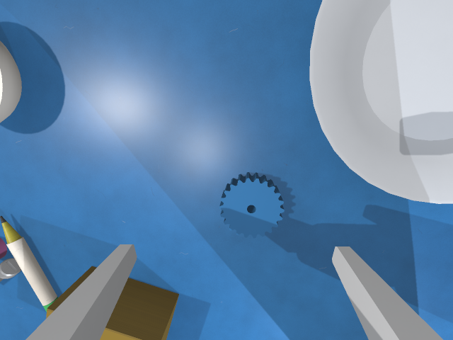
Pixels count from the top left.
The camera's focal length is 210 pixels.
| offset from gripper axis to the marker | 0.210 m left, 0.096 m down |
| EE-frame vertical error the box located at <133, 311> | 0.110 m down |
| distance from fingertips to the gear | 0.064 m |
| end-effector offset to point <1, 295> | 0.270 m left, 0.151 m down, 0.072 m forward |
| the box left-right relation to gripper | left |
